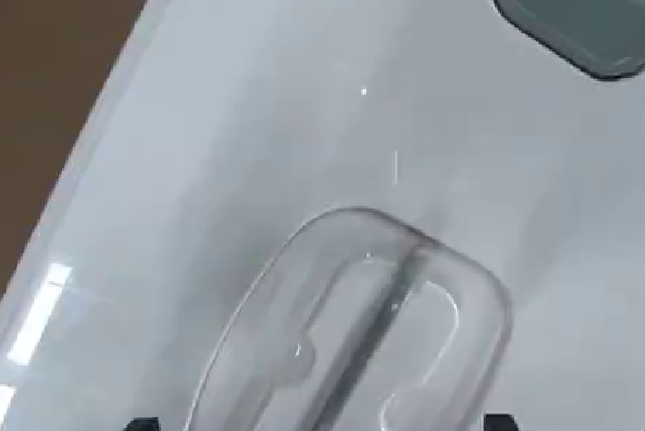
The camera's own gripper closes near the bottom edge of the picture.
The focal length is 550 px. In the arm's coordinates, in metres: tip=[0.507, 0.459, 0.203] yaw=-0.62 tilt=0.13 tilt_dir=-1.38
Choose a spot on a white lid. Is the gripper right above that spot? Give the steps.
White lid: at (568, 211)
Going straight down, the gripper lands at: (323, 360)
Gap right in the image ≈ 0.087 m
Gap up in the image ≈ 0.051 m
Image right, in the arm's axes = (cos(yaw), sin(yaw)) = (cos(-0.62), sin(-0.62)) = (0.814, -0.581)
Image up, in the arm's axes = (-sin(yaw), cos(yaw)) = (0.581, 0.814)
Move = gap right * image right + gap up * image up = 0.087 * (0.814, -0.581) + 0.051 * (0.581, 0.814) = (0.100, -0.009) m
Goal = tip + move = (0.507, 0.459) + (0.100, -0.009) = (0.607, 0.450) m
Length of the move = sqrt(0.100^2 + (-0.009)^2) = 0.100 m
Lined up (within 0.02 m)? 0.100 >= 0.02, so no
